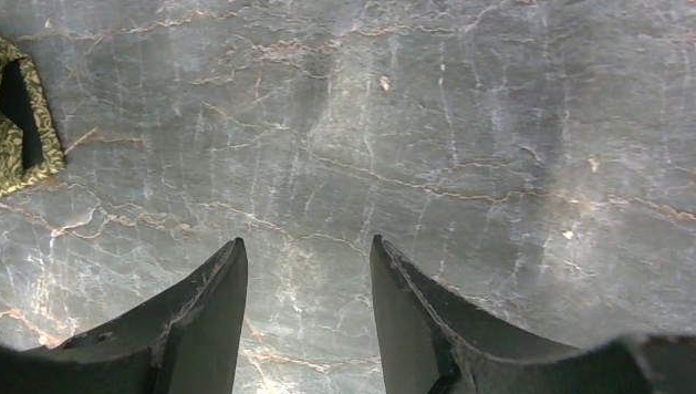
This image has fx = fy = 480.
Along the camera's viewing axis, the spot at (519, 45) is 6.2 in out.
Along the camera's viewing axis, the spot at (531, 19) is 6.1 in out.
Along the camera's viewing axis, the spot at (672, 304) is 6.2 in out.
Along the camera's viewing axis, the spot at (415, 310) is 3.6 in out.
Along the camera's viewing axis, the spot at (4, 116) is 8.9 in out.
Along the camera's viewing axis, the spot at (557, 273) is 6.5 in out.
